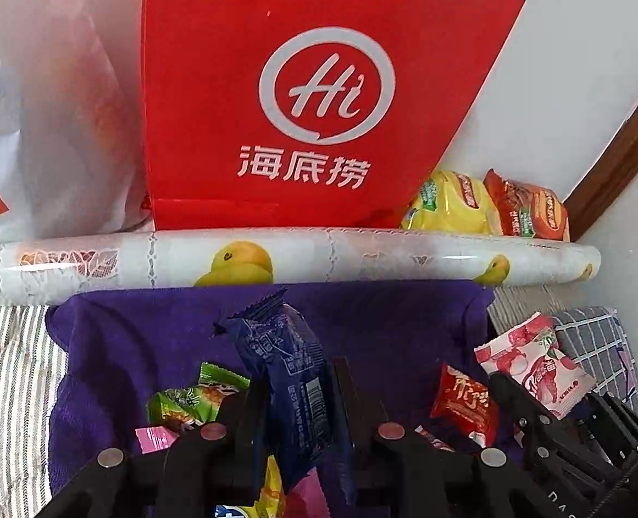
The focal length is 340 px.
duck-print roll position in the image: [245, 259]
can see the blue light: no
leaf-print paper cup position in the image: not in view
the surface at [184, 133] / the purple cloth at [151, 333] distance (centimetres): 13.4
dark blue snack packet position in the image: [292, 383]
